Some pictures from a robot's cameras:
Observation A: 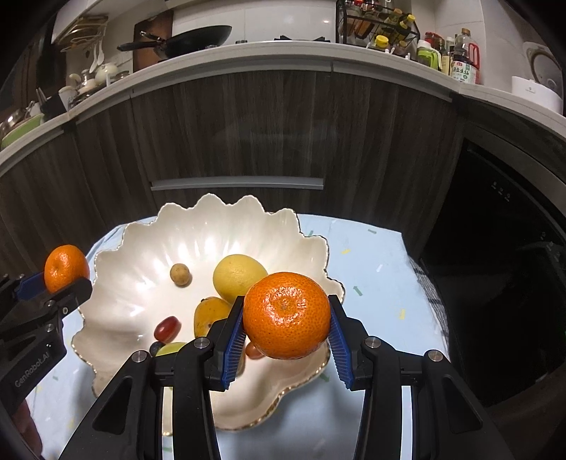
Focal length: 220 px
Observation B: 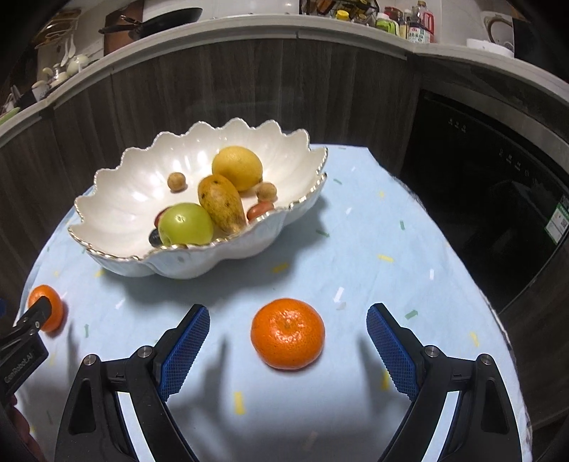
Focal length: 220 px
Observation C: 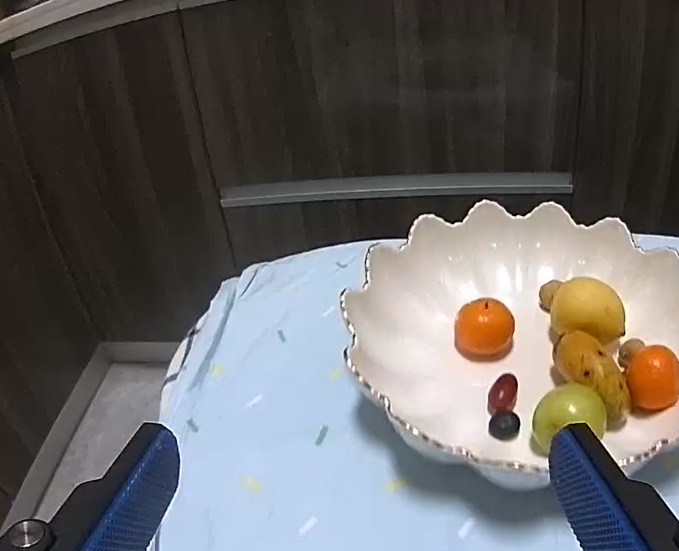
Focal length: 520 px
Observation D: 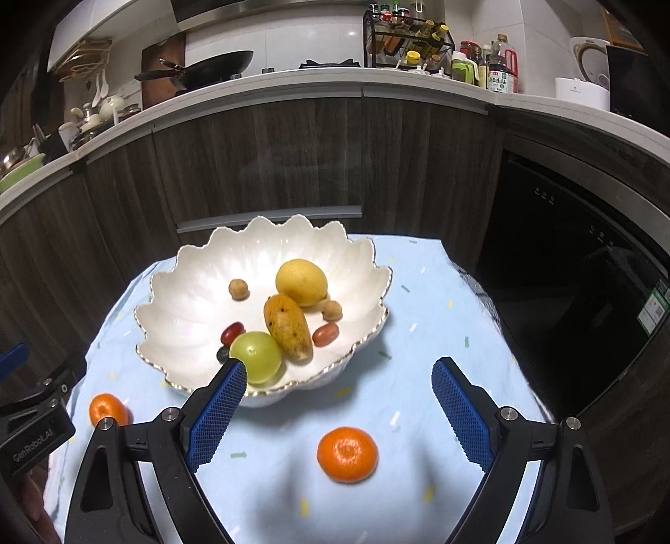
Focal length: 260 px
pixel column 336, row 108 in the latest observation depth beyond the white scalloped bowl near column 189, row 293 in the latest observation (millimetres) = 220
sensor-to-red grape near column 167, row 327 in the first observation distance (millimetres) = 189
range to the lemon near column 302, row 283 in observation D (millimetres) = 276
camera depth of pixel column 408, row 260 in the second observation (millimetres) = 188
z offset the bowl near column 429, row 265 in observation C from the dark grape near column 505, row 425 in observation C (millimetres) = 118
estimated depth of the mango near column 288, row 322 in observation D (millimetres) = 233
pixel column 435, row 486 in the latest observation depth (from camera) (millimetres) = 149
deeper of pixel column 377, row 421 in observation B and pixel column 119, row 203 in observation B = pixel column 119, row 203 in observation B
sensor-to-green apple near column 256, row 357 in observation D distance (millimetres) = 207
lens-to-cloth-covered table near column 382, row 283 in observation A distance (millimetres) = 256
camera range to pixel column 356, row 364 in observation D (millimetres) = 252
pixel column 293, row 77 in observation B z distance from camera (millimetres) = 493
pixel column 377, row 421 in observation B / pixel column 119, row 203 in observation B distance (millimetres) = 335
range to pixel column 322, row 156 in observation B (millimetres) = 201
